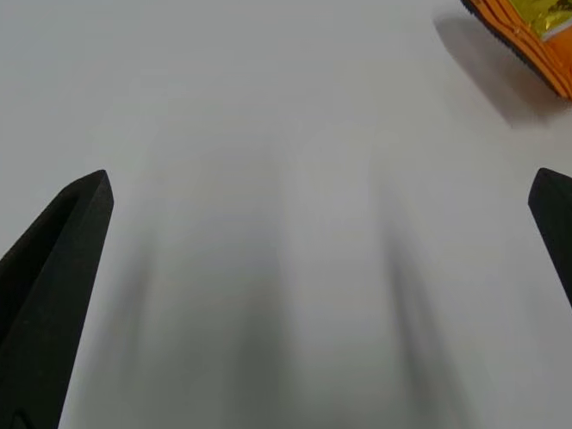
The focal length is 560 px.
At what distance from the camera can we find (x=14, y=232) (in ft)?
0.816

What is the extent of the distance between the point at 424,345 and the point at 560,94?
13.3cm

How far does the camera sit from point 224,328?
0.209 m

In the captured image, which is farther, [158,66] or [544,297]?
[158,66]

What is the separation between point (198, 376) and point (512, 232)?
0.142 meters

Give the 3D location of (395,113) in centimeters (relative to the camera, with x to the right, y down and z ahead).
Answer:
(5.8, -5.4, 29.5)

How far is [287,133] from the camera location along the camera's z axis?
288mm

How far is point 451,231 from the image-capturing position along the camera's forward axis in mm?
237

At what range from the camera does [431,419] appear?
18.2cm

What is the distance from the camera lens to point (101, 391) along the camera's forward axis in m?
0.194

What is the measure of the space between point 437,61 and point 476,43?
33 millimetres

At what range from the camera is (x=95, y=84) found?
1.073 feet

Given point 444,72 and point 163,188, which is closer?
point 163,188

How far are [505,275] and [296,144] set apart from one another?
0.387 ft

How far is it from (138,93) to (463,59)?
0.628 ft

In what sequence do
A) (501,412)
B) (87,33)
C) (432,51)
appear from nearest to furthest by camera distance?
1. (501,412)
2. (432,51)
3. (87,33)

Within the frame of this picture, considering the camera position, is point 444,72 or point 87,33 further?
point 87,33

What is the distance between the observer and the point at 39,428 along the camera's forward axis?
8.0 centimetres

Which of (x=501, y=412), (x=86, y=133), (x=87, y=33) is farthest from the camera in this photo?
(x=87, y=33)

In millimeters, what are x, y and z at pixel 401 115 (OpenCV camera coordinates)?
(61, -53, 294)

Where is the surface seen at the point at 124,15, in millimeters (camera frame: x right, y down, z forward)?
(-113, -139, 386)

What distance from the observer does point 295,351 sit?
0.201 metres
